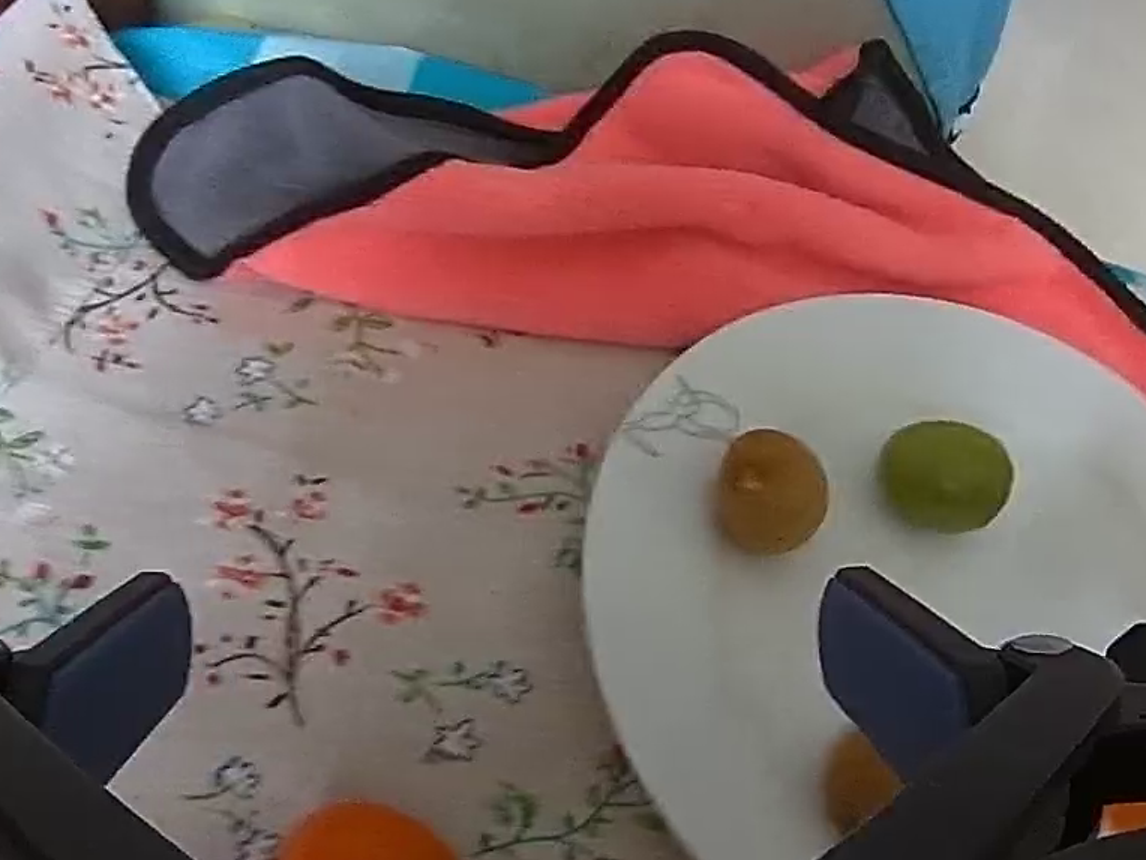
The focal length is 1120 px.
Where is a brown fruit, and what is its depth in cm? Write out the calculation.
Position in the image: (768, 488)
Endpoints: (771, 430), (771, 554)
Span in pixels = 554 − 430 = 124 px
Physical span ≈ 2.9 cm
Depth = focal length × physical span / span in pixels = 1120 × 2.9 / 124 = 26.2 cm
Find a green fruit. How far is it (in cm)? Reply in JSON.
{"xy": [942, 475], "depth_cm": 26.4}
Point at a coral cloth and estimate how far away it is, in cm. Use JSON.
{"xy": [710, 191], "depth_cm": 31.0}
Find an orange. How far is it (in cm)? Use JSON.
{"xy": [351, 847], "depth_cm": 18.1}
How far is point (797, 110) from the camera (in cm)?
31.5
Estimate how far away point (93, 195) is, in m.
0.320
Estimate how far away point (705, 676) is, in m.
0.232
